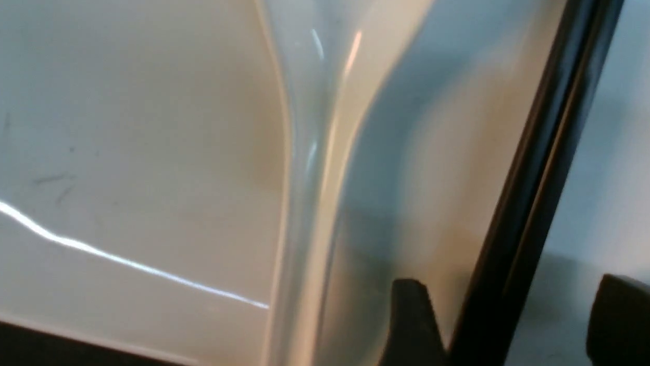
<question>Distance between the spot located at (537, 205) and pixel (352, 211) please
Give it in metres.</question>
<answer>0.047 metres</answer>
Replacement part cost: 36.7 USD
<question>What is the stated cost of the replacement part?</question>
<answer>36.7 USD</answer>
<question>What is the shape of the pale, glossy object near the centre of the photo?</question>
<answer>Narrow stem flaring at the top</answer>
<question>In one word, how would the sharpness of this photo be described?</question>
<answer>Blurry</answer>
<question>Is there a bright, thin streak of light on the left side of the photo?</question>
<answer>Yes, there is</answer>
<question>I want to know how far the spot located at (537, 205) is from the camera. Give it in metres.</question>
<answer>0.117 metres</answer>
